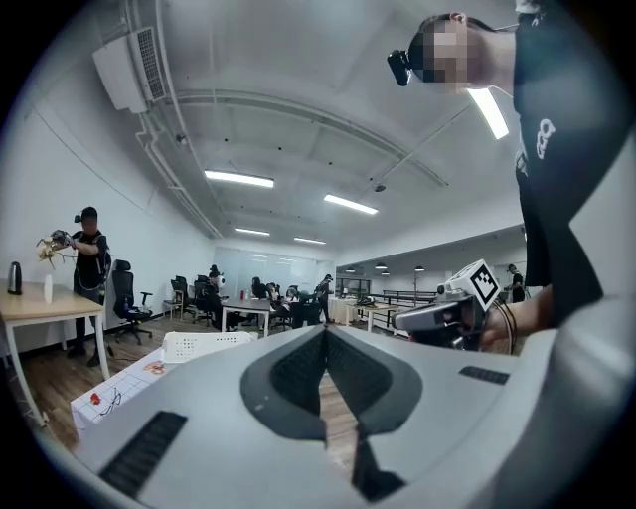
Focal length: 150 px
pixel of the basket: <204, 345>
